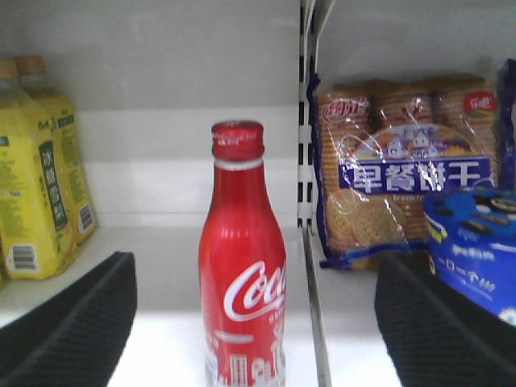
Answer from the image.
If the image is turned a quarter turn clockwise, does the biscuit pack end up lower or higher than the coke? Answer in JSON. -> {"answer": "lower"}
If someone said the biscuit pack is to the right of the coke in this photo, would they be wrong? Answer in JSON. -> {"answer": "no"}
Towing the biscuit pack and the coke away from the lens together, is the coke the trailing one? Answer in JSON. -> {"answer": "yes"}
If the picture were mirrored top-to-bottom, would the coke then sit nearer the bottom edge than the biscuit pack? Answer in JSON. -> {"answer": "no"}
